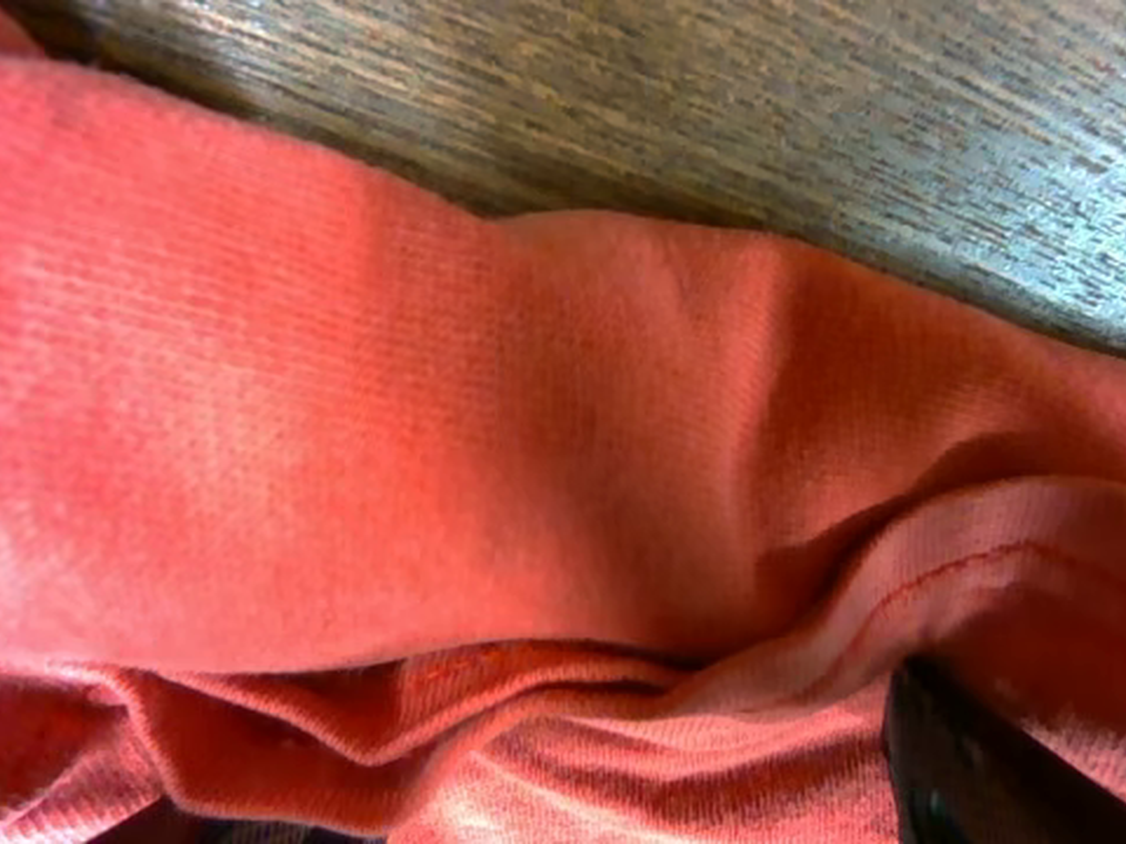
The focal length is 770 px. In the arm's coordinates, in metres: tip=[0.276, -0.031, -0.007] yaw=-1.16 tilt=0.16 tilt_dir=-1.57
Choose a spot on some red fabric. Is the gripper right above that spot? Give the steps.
Red fabric: at (449, 523)
Going straight down, the gripper lands at: (639, 692)
Error right in the picture ≈ -0.018 m
Error up in the picture ≈ 0.035 m
Picture right, in the arm's axes = (cos(yaw), sin(yaw)) = (cos(-1.16), sin(-1.16)) = (0.399, -0.917)
Picture up, in the arm's axes = (-sin(yaw), cos(yaw)) = (0.917, 0.399)
Move = error right × picture right + error up × picture up = -0.018 × (0.399, -0.917) + 0.035 × (0.917, 0.399) = (0.025, 0.030) m
Target = tip + move = (0.276, -0.031) + (0.025, 0.030) = (0.301, -0.001) m
Length of the move = √(0.025² + 0.030²) = 0.039 m
Lined up (within 0.02 m)? 0.039 ≥ 0.02, so no
